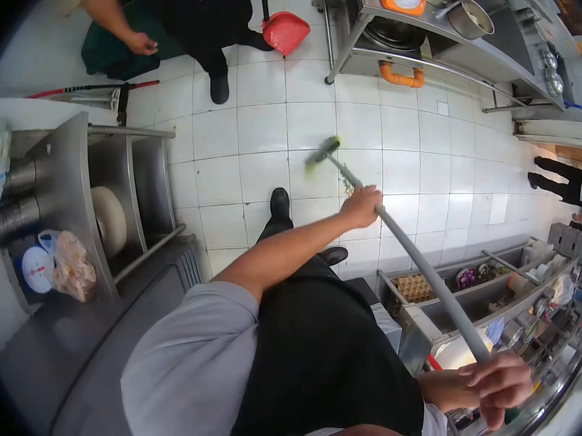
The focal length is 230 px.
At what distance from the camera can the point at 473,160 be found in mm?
1370

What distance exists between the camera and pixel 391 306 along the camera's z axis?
1325 millimetres

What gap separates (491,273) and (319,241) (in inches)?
81.40

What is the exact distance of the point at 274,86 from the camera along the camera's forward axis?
1.227 metres

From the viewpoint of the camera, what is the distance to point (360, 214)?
52.3 centimetres

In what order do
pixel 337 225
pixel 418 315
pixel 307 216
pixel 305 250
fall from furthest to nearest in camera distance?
pixel 307 216 > pixel 418 315 > pixel 337 225 > pixel 305 250

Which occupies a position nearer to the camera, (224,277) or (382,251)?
(224,277)

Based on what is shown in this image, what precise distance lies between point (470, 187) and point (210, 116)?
2049 millimetres

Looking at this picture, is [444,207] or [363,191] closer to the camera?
[363,191]

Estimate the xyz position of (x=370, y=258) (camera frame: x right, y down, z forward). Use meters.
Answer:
(0.576, 0.298, 1.544)

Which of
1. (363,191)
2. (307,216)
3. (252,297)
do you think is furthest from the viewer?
(307,216)

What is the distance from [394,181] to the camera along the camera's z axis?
1.398 metres

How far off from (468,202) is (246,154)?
70.50 inches

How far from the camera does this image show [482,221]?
5.018 feet

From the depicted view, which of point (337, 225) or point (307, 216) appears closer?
point (337, 225)

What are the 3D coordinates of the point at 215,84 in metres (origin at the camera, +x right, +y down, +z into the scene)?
(-0.492, -0.838, 1.179)

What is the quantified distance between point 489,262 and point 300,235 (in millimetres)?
2198

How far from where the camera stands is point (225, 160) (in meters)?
1.349

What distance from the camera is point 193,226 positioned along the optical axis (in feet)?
4.774

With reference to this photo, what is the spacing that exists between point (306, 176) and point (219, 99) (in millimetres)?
743

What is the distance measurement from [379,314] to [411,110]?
134.6 cm

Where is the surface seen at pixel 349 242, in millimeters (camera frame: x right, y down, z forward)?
(403, 167, 1502)

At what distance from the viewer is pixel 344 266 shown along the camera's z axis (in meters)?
1.536
